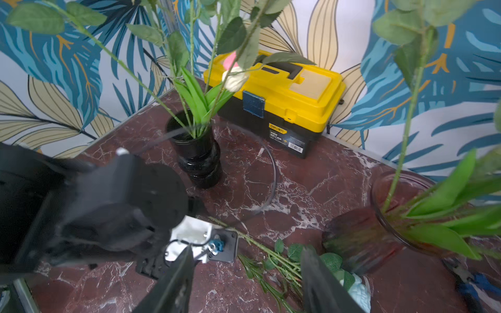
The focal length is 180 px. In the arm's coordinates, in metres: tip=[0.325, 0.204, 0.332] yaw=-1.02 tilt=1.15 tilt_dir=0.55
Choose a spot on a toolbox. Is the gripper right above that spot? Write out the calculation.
Toolbox: pixel (286, 101)
Going straight down, the gripper lands at: (248, 293)
Gap right in the image ≈ 0.088 m
Gap up in the image ≈ 0.326 m
Image right, in the arm's axes = (cos(yaw), sin(yaw)) = (cos(-1.02), sin(-1.02)) = (0.523, -0.852)
Image up, in the arm's axes = (-sin(yaw), cos(yaw)) = (0.852, 0.523)
Move = gap right * image right + gap up * image up = 0.088 * (0.523, -0.852) + 0.326 * (0.852, 0.523) = (0.324, 0.096) m
Target = tip + move = (0.325, 0.204) + (0.324, 0.096) = (0.649, 0.300) m
Distance to move = sqrt(0.324^2 + 0.096^2) = 0.338 m
Lined up (within 0.02 m)? 0.338 >= 0.02, so no
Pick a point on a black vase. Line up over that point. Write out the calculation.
Black vase: pixel (199, 151)
Going straight down, the gripper lands at: (248, 293)
Gap right in the image ≈ -0.101 m
Gap up in the image ≈ 0.212 m
Image right, in the arm's axes = (cos(yaw), sin(yaw)) = (cos(-1.02), sin(-1.02)) = (0.523, -0.852)
Image up, in the arm's axes = (-sin(yaw), cos(yaw)) = (0.852, 0.523)
Move = gap right * image right + gap up * image up = -0.101 * (0.523, -0.852) + 0.212 * (0.852, 0.523) = (0.128, 0.197) m
Target = tip + move = (0.325, 0.204) + (0.128, 0.197) = (0.453, 0.401) m
Distance to move = sqrt(0.128^2 + 0.197^2) = 0.235 m
Already lined up (within 0.02 m)? 0.235 >= 0.02, so no
